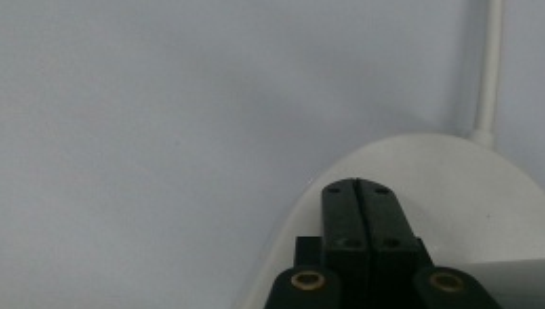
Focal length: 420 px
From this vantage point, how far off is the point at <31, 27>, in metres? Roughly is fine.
0.15 metres
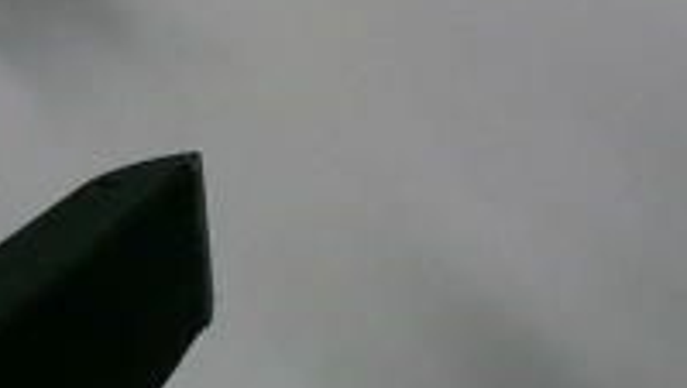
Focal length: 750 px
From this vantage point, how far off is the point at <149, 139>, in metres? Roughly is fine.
0.26 metres
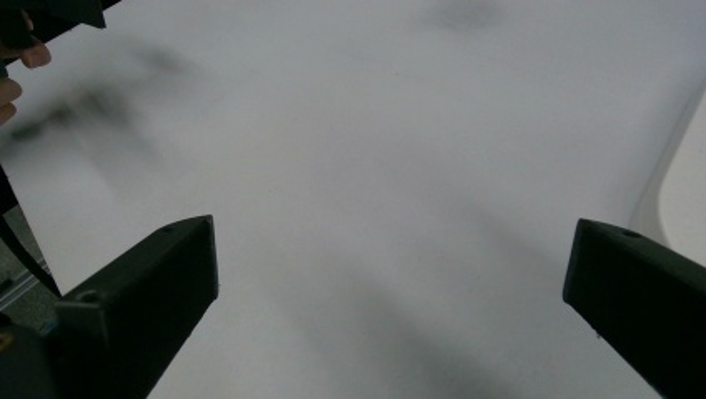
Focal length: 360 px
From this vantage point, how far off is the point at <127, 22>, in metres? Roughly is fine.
0.45 metres
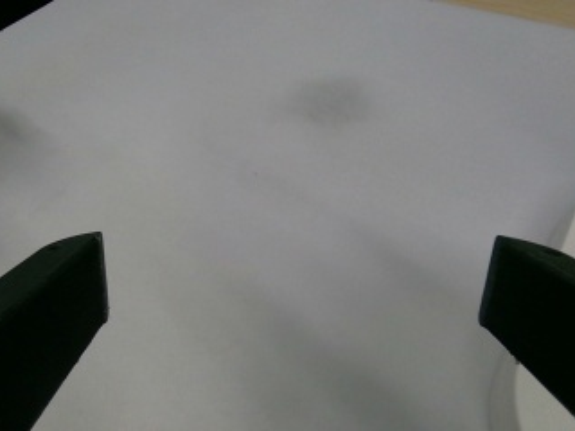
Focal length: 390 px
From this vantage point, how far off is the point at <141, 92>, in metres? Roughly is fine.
0.34 metres
